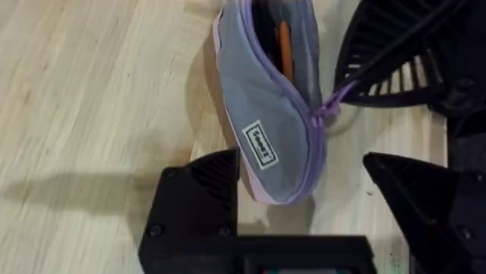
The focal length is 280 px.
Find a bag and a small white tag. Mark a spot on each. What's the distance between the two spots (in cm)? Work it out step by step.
Bag: pixel (266, 35), depth ~ 25.6 cm
Small white tag: pixel (266, 155), depth ~ 25.1 cm
Gap across the image ~ 11.1 cm
Depth gap = 25.6 - 25.1 = 0.5 cm
Total distance = sqrt(gap across the image**2 + depth gap**2) = sqrt(11.1**2 + 0.5**2) = 11.1 cm
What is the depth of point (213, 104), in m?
0.299
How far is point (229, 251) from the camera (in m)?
0.098
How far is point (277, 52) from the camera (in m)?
0.253
